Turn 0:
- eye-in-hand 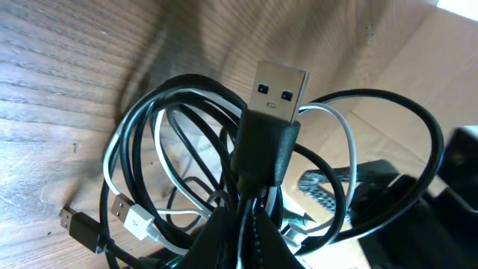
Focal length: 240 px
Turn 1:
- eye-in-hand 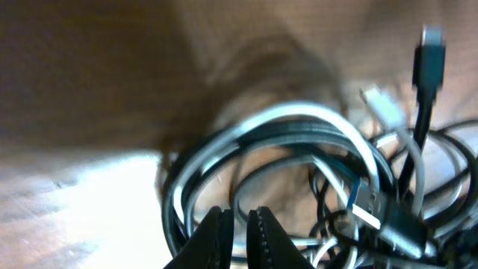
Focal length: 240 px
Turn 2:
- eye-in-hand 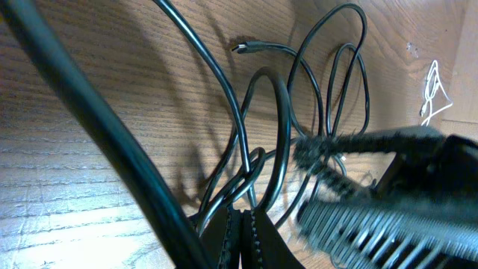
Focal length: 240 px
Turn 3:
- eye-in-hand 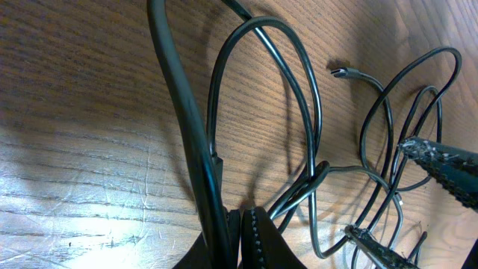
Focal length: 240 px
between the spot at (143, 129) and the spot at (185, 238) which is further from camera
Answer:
The spot at (185, 238)
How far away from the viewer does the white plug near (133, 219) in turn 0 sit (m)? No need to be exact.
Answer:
Roughly 0.14 m
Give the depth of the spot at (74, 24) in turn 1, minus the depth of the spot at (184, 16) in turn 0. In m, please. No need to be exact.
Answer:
-0.06 m
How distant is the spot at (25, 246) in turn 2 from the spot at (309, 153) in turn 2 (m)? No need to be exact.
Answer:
Roughly 0.15 m
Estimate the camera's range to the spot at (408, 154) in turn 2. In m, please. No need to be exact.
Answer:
Roughly 0.13 m
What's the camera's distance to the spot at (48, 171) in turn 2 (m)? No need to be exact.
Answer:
Roughly 0.11 m
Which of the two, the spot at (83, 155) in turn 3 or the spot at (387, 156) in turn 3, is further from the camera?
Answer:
The spot at (387, 156) in turn 3
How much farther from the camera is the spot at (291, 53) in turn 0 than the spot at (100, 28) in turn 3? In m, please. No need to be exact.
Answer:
0.15 m
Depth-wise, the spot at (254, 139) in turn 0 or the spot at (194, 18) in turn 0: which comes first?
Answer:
The spot at (254, 139) in turn 0
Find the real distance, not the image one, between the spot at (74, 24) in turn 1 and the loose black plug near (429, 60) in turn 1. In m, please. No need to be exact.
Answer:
Roughly 0.13 m
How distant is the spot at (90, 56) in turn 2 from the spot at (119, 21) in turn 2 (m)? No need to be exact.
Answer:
Roughly 0.02 m
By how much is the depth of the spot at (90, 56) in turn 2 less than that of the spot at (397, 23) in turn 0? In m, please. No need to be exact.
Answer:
0.41 m
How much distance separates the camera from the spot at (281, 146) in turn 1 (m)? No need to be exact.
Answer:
Roughly 0.13 m
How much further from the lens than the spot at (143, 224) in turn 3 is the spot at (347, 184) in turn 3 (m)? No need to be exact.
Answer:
Roughly 0.10 m
